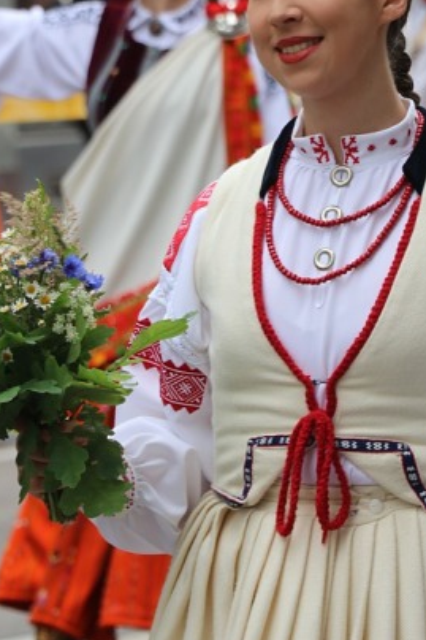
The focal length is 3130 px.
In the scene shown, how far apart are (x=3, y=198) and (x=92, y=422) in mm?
293

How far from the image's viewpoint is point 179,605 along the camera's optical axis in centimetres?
401

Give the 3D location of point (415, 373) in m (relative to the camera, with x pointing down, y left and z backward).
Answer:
(0.06, -0.25, -3.81)

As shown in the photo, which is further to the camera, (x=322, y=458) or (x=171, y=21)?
(x=171, y=21)

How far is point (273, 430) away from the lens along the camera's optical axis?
12.9 ft

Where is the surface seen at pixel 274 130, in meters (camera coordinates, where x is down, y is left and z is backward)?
(-0.42, -0.14, -6.91)

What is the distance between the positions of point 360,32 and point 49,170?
16.3 metres

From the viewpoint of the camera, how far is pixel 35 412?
12.4ft

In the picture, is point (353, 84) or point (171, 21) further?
point (171, 21)

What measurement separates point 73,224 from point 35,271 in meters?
0.17

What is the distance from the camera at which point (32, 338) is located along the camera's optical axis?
3.73m

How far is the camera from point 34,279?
3.84 metres

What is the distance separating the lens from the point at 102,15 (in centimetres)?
724

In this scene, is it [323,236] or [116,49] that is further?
[116,49]

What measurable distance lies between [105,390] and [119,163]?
3.30m

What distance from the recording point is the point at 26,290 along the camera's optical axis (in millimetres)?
3802

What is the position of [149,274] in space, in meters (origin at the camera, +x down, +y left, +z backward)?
(-0.10, 0.14, -6.97)

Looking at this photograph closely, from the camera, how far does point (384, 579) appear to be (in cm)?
380

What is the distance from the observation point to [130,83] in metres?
7.14

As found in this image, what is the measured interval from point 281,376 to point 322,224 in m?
0.21

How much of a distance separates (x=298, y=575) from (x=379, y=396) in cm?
24
